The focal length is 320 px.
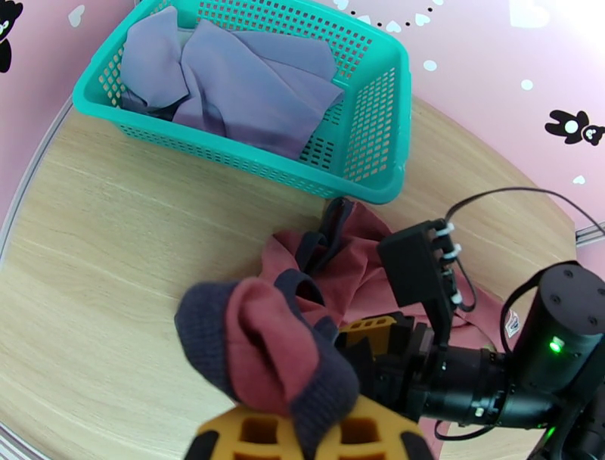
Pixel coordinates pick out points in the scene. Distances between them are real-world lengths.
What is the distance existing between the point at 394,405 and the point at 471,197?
39.0 cm

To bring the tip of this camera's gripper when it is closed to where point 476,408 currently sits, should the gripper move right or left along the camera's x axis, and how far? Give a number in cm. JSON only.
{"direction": "right", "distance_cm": 10.9}

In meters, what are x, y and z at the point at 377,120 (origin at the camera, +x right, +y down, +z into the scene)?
(0.087, -0.140, 0.359)

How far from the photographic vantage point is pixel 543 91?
1.201ft

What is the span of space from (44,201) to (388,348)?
400 millimetres

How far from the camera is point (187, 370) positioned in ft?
0.97

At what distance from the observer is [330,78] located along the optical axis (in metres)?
0.40

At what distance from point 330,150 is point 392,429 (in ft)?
1.24

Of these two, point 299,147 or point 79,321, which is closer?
point 79,321

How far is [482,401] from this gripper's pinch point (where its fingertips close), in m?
0.14

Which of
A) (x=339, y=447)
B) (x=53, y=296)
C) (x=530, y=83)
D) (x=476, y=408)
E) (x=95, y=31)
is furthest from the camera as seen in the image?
(x=530, y=83)

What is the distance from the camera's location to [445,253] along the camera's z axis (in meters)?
0.18

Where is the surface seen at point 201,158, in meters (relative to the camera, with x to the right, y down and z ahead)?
(-0.121, -0.092, 0.349)

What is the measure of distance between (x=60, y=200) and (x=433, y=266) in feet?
1.26

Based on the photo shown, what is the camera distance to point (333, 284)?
0.33 metres

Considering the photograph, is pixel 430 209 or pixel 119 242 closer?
pixel 119 242

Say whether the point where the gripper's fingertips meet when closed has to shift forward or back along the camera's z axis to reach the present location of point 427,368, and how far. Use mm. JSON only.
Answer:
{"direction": "forward", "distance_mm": 84}

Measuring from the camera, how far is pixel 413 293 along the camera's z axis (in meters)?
0.18

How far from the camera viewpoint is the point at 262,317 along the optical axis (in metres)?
0.07

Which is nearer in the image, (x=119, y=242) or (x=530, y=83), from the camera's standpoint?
(x=119, y=242)

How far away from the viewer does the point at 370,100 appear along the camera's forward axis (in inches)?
15.29

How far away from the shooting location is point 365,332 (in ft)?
0.79

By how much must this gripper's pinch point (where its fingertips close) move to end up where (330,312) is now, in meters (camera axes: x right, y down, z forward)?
(0.024, 0.029, 0.234)

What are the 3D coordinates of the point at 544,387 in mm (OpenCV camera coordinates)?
(136, 86, 123)

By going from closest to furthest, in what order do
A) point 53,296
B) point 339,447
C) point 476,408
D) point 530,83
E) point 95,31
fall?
point 339,447 → point 476,408 → point 53,296 → point 95,31 → point 530,83

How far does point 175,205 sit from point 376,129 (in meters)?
0.25
